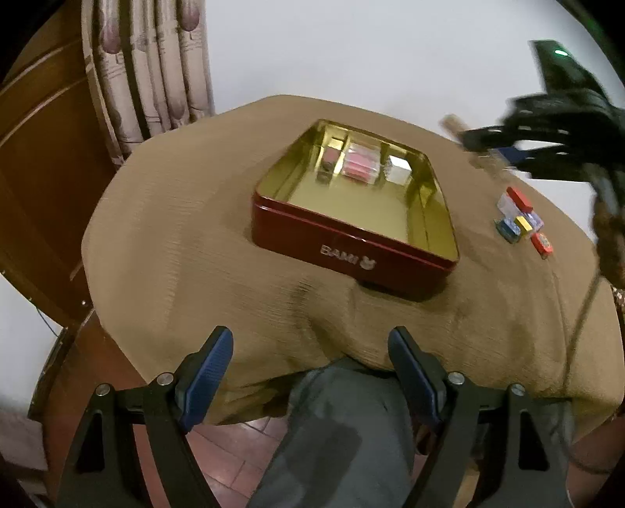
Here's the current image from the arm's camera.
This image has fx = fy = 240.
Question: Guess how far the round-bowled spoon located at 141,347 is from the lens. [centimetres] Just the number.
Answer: Round-bowled spoon not visible.

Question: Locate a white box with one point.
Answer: 399,172

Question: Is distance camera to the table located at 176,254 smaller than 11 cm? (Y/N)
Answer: N.

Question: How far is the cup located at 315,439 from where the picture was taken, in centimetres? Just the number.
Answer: Not in view.

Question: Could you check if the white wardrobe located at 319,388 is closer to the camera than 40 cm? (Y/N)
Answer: White wardrobe not visible.

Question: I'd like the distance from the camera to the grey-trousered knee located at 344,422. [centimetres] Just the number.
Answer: 16.2

